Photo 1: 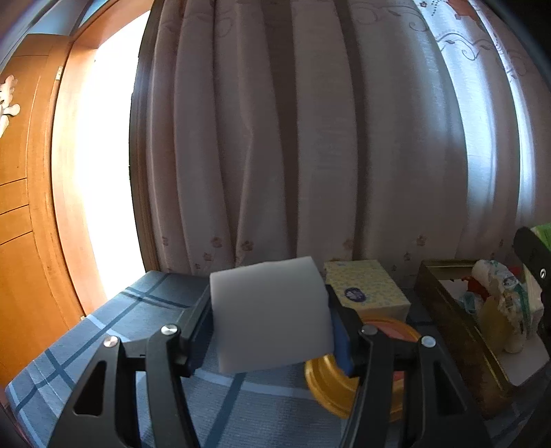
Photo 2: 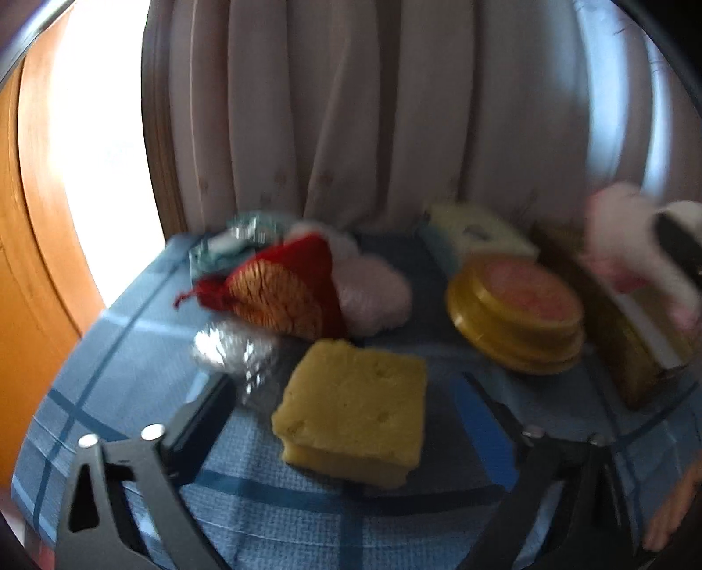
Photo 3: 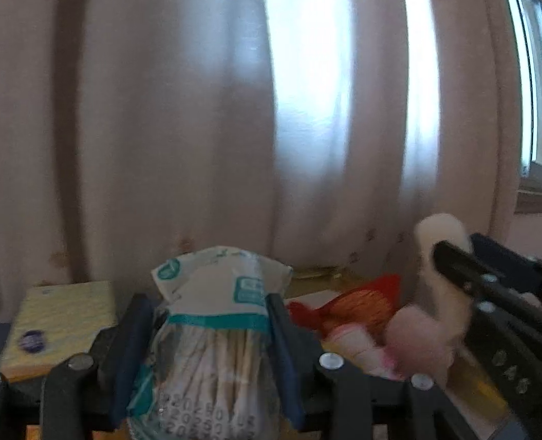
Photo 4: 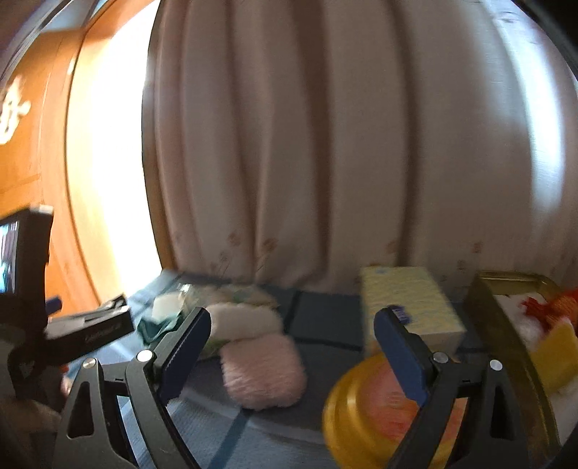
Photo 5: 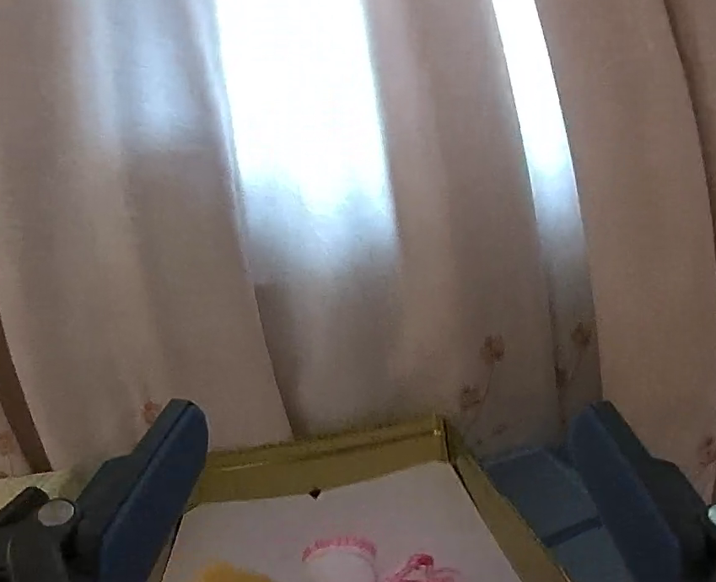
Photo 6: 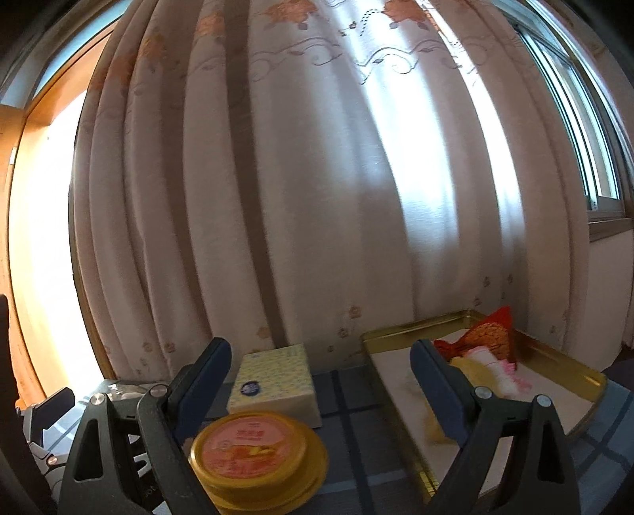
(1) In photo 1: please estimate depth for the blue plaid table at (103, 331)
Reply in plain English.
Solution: The blue plaid table at (103, 331) has a depth from the camera of 209 mm.
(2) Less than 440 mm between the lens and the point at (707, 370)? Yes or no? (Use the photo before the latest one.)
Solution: Yes
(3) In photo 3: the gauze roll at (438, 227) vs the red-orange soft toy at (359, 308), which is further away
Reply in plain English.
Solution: When the gauze roll at (438, 227) and the red-orange soft toy at (359, 308) are compared by camera distance, the farther is the red-orange soft toy.
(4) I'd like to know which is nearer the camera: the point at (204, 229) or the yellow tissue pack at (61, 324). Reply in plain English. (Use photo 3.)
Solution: Of the point at (204, 229) and the yellow tissue pack at (61, 324), the camera is closer to the yellow tissue pack at (61, 324).
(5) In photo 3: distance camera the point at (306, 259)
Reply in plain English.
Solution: Seen from the camera, the point at (306, 259) lies at a depth of 394 mm.
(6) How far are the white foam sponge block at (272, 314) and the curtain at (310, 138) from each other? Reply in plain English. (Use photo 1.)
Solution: A straight line from the white foam sponge block at (272, 314) to the curtain at (310, 138) would be 248 mm long.
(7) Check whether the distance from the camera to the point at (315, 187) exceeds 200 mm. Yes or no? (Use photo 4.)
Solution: Yes
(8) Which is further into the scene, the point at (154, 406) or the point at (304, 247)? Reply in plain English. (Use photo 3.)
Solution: Comparing how far the point at (154, 406) and the point at (304, 247) are from the camera, the farther is the point at (304, 247).
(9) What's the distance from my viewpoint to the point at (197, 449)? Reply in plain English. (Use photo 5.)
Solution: The image puts the point at (197, 449) at a depth of 105 mm.
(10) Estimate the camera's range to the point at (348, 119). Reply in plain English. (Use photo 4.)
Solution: The distance between the lens and the point at (348, 119) is 207 mm.
